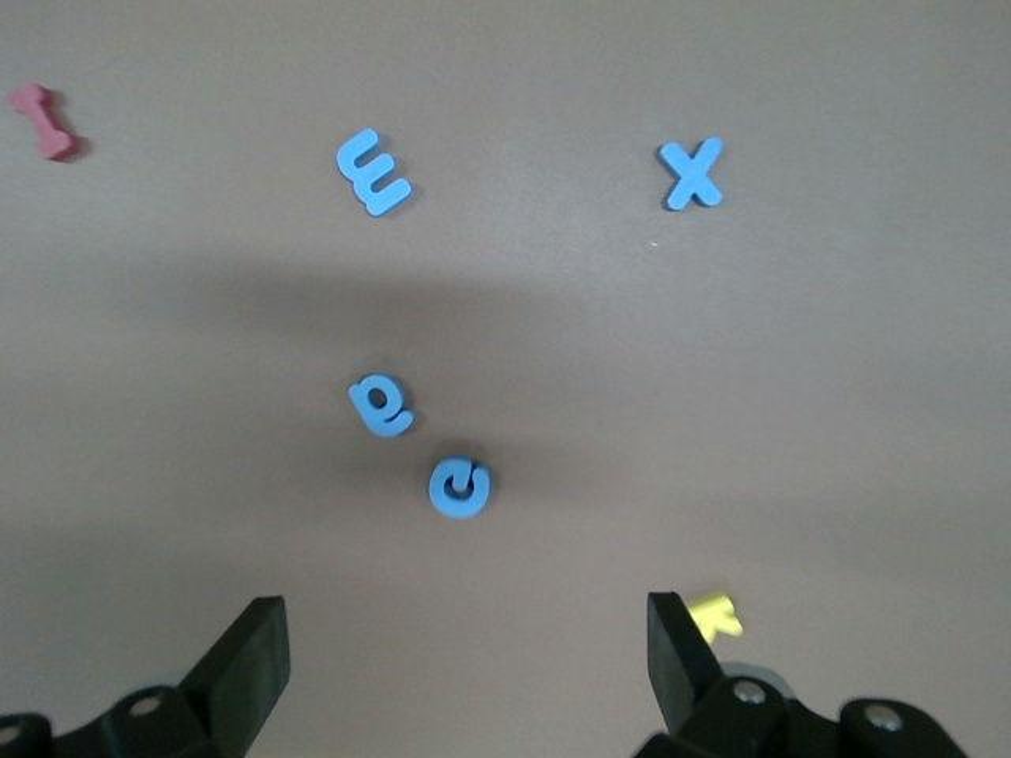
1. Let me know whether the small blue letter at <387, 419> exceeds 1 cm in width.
yep
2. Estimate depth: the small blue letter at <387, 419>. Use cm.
32 cm
